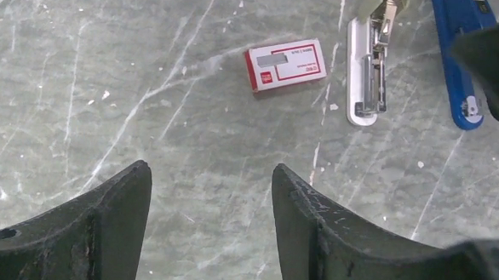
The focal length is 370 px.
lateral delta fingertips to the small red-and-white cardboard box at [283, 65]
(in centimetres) Right: 5.5 cm.
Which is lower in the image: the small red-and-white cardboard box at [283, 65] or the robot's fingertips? The robot's fingertips.
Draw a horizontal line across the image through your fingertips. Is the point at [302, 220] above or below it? Below.
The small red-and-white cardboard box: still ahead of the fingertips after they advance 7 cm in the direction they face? Yes.
